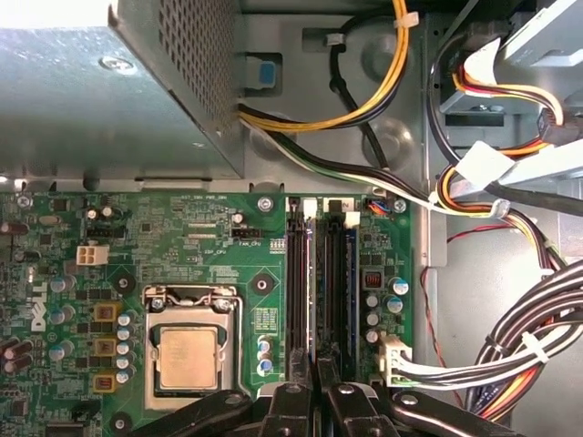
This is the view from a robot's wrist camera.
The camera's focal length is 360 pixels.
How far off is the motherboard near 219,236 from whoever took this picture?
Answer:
The motherboard near 219,236 sits about 7.7 in away.
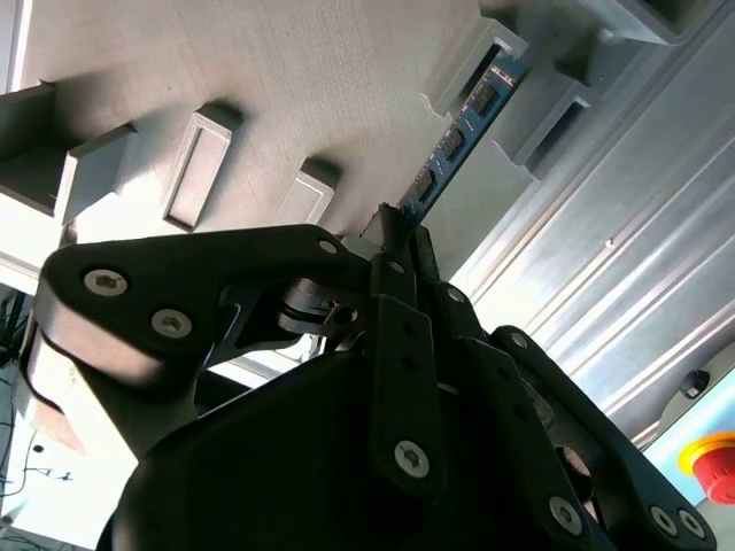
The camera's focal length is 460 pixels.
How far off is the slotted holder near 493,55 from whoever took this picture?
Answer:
The slotted holder near 493,55 sits about 6.0 in away.
